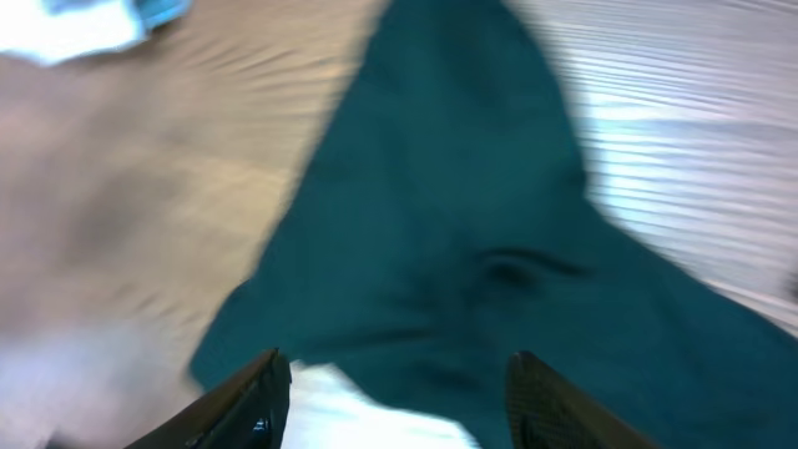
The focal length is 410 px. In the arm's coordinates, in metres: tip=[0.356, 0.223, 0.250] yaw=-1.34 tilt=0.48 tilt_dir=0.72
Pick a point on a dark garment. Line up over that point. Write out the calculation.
Dark garment: pixel (447, 261)
Spot straight below the gripper: (468, 262)
Offset right in the image ≈ -0.017 m
Offset up in the image ≈ 0.000 m
Image right, in the arm's axes = (cos(yaw), sin(yaw)) = (cos(-1.34), sin(-1.34)) = (0.229, -0.973)
Image up, in the arm's axes = (-sin(yaw), cos(yaw)) = (0.973, 0.229)
Move = offset right · image right + offset up · image up = -0.017 · (0.229, -0.973) + 0.000 · (0.973, 0.229) = (-0.004, 0.017) m
New position = tip + move = (0.356, 0.223) + (-0.004, 0.017) = (0.352, 0.240) m
Length of the move = √((-0.004)² + 0.017²) = 0.017 m
Lined up already (within 0.02 m)? 0.017 < 0.02, so yes
